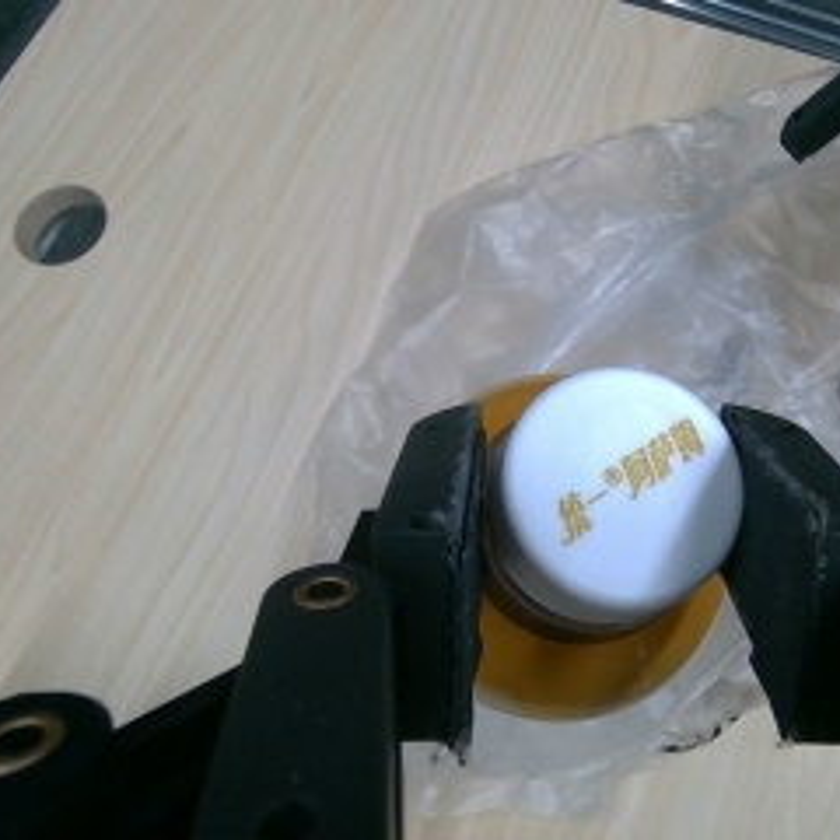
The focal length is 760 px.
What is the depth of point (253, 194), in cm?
40.9
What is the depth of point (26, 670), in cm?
33.3
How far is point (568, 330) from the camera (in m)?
0.355
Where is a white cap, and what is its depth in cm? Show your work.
Position in the image: (614, 498)
Edge pixels: (616, 369), (616, 628)
Size in pixels = 628 − 369 = 259 px
Physical size ≈ 3.1 cm
Distance = focal length × physical size / size in pixels = 760 × 3.1 / 259 = 9.1 cm
